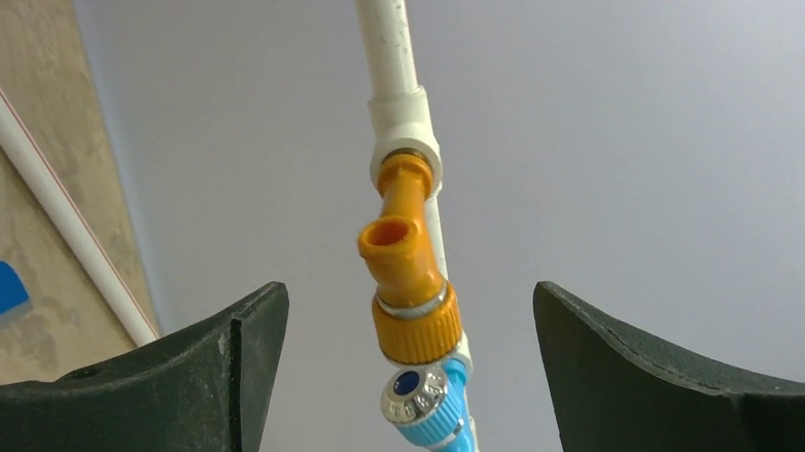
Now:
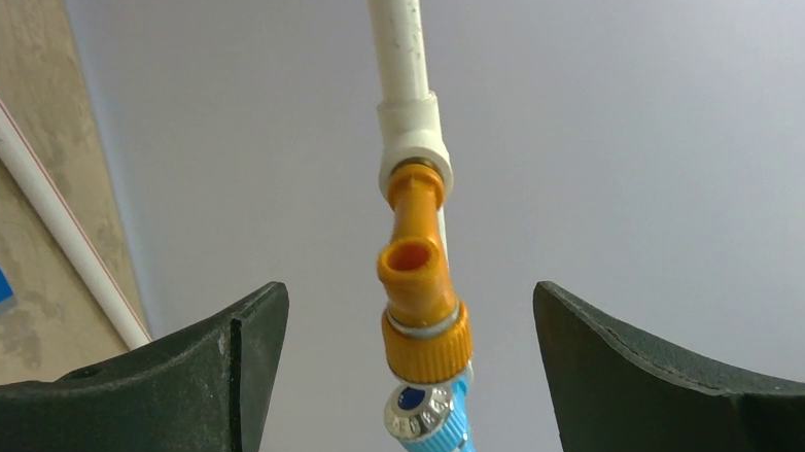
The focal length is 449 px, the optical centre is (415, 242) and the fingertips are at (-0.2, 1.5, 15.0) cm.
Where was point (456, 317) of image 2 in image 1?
[443, 298]
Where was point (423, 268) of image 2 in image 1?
[400, 242]
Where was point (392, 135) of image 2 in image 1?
[383, 129]
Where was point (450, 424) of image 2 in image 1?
[444, 408]
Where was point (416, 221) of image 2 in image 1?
[401, 205]
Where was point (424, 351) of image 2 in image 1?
[412, 331]
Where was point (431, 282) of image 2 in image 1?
[410, 257]
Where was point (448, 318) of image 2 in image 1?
[434, 299]
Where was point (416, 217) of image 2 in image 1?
[401, 201]
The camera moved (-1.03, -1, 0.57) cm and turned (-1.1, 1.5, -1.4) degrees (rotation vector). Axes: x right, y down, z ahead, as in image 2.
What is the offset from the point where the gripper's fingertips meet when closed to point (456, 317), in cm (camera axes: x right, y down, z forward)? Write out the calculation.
Same point in image 1: (443, 298)
Lens distortion: small
Without the rotation = (443, 298) rotated by (1.1, -1.5, 1.4) degrees = (430, 290)
Shift in y = 290 - 317 = -27 px
Pixels from centre = 290 - 242 = 48 px
Depth = (focal length · move down - pixels from centre · move ahead) / shift = (449 · (-1) - 48 · 0.57) / (-27) = (-449 - 27.36) / (-27) = -476.36 / (-27) = 17.6 cm
Right of the camera = (x - centre x) · depth / focal length = (456 - 415) · 17.6 / 449 = 1.6 cm
Down from the camera = (y - centre y) · depth / focal length = (317 - 242) · 17.6 / 449 = 2.9 cm
From the fingertips = (right, down, depth) - fingertips = (1.6, 2.9, 17.6) - (-0.2, 1.5, 15.0) = (1.8, 1.4, 2.6) cm
Between the fingers? no
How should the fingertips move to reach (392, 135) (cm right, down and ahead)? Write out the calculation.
Same point in image 1: (383, 129)
Lens distortion: small
Without the rotation = (383, 129) rotated by (1.1, -1.5, 1.4) degrees = (374, 119)
Shift in x = 374 - 392 = -18 px
Pixels from centre = 374 - 415 = -41 px
Depth = (focal length · move right - pixels from centre · move ahead) / shift = (449 · (-1.03) - (-41) · 0.57) / (-18) = (-462.47 - (-23.37)) / (-18) = -439.1 / (-18) = 24.4 cm
Right of the camera = (x - centre x) · depth / focal length = (392 - 415) · 24.4 / 449 = -1.2 cm
Down from the camera = (y - centre y) · depth / focal length = (135 - 242) · 24.4 / 449 = -5.8 cm
From the fingertips = (right, down, depth) - fingertips = (-1.2, -5.8, 24.4) - (-0.2, 1.5, 15.0) = (-1.0, -7.3, 9.4) cm
Between the fingers? no
